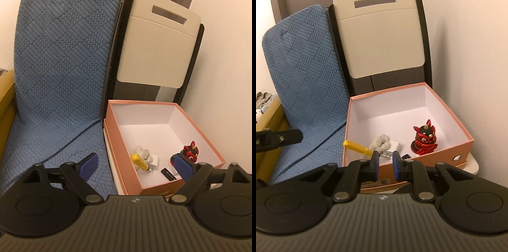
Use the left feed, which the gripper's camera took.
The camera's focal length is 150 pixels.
<question>How far is the red lion figurine @ (190, 152) away from the blue quilted cushion @ (59, 77) (cm)? Digits only.</question>
<answer>50.5</answer>
<question>how far away is the red lion figurine @ (190, 152) from the camera in this shot
Report lengths in cm. Digits only.</question>
<answer>41.0</answer>
<question>Depth of the blue quilted cushion @ (59, 77) from the viewer (cm)? Digits only.</question>
<answer>47.0</answer>
<question>What's the 3D distance the open pink box @ (117, 136) to pixel (223, 122) (cm)? Digits only.</question>
<answer>44.7</answer>
<question>depth of pixel (181, 89) relative to the open pink box @ (117, 136), how much more
Report lengths in cm. Digits only.</question>
<answer>18.7</answer>
<question>Which is closer to where the photo was taken from, pixel (21, 143) or pixel (223, 122)?</question>
<answer>pixel (21, 143)</answer>
